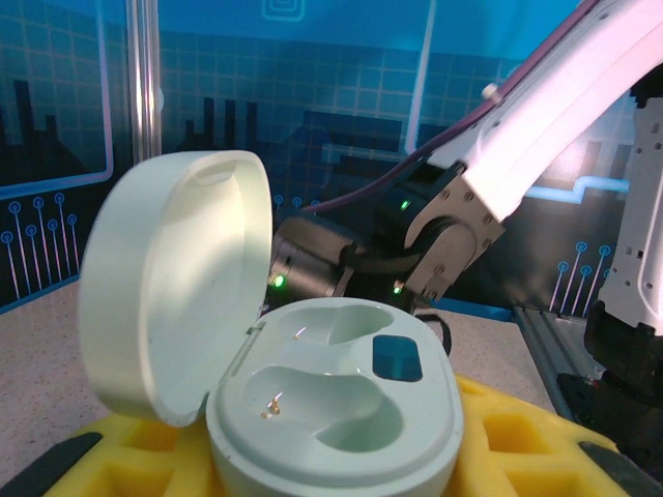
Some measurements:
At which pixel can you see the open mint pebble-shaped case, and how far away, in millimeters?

(x=342, y=414), 63 mm

